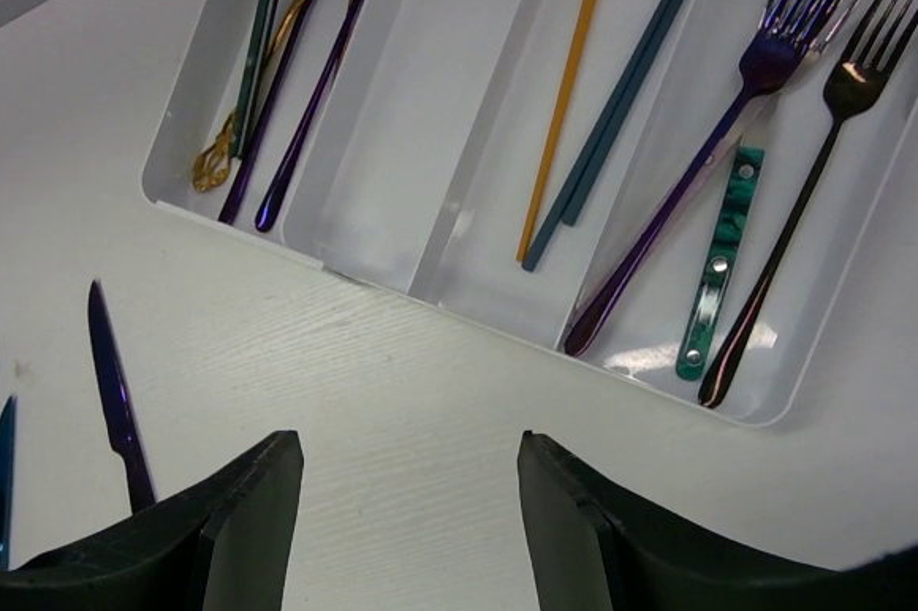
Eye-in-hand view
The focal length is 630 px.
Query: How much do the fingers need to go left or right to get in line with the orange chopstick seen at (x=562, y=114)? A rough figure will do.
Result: 8 cm to the right
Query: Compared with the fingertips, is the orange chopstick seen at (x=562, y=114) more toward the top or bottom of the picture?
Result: Top
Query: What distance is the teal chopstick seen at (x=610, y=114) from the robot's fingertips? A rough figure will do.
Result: Approximately 25 cm
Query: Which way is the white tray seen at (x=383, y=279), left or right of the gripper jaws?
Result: Left
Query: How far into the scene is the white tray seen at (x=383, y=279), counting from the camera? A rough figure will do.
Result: Approximately 36 cm
